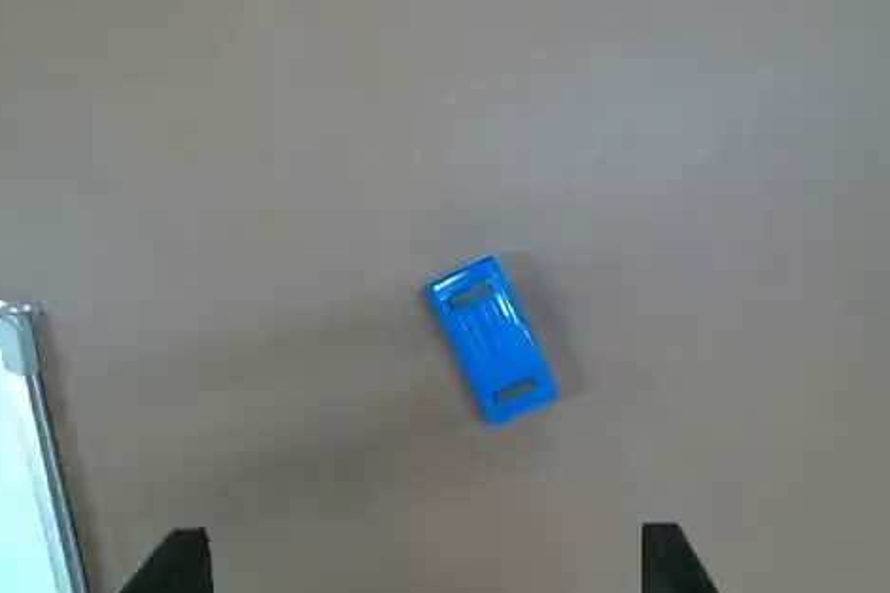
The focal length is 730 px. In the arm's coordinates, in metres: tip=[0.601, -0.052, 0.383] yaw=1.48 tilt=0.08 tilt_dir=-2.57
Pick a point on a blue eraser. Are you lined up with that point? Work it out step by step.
Blue eraser: at (473, 299)
Going straight down, the gripper lands at: (486, 327)
Error right in the picture ≈ -0.009 m
Error up in the picture ≈ 0.018 m
Picture right, in the arm's axes = (cos(yaw), sin(yaw)) = (cos(1.48), sin(1.48)) = (0.091, 0.996)
Picture up, in the arm's axes = (-sin(yaw), cos(yaw)) = (-0.996, 0.091)
Move = error right × picture right + error up × picture up = -0.009 × (0.091, 0.996) + 0.018 × (-0.996, 0.091) = (-0.019, -0.007) m
Goal = tip + move = (0.601, -0.052) + (-0.019, -0.007) = (0.582, -0.059) m
Length of the move = √((-0.019)² + (-0.007)²) = 0.02025 m
Lined up (within 0.02 m)? 0.02025 ≥ 0.02, so no
